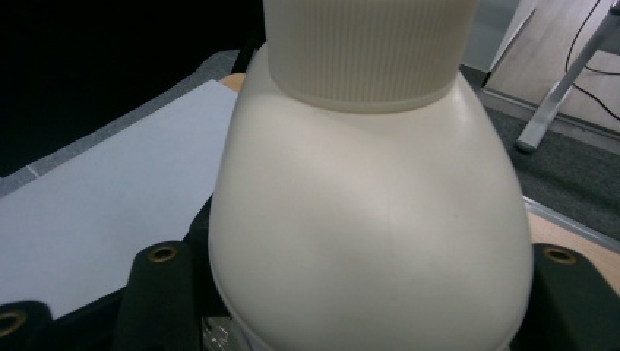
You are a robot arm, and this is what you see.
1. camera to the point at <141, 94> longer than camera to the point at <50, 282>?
yes
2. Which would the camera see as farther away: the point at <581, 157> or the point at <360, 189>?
The point at <581, 157> is deeper.
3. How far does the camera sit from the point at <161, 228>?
283 millimeters from the camera.
